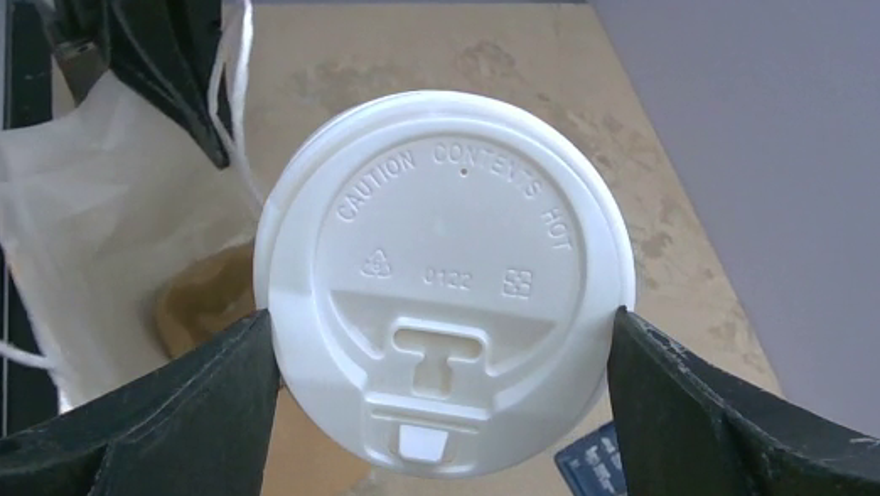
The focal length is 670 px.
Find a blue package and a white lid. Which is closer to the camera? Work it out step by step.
Blue package: at (590, 464), depth ≈ 62.7 cm
White lid: at (444, 253), depth ≈ 14.1 cm
Depths: 14.1 < 62.7
Answer: white lid
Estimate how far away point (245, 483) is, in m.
0.119
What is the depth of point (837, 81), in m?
0.624
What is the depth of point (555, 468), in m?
0.619
